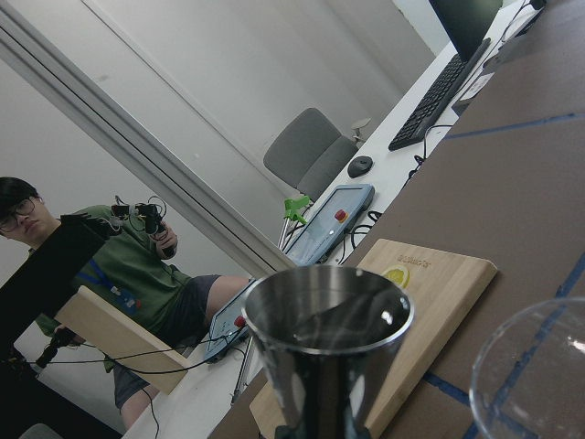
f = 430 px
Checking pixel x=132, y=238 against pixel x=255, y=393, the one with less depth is pixel x=255, y=393.
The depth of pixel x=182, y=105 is 2.51 m.
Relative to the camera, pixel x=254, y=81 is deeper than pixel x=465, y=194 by 2.04 m.
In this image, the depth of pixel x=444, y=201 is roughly 0.65 m.
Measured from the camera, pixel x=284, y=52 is 2.72 m away.
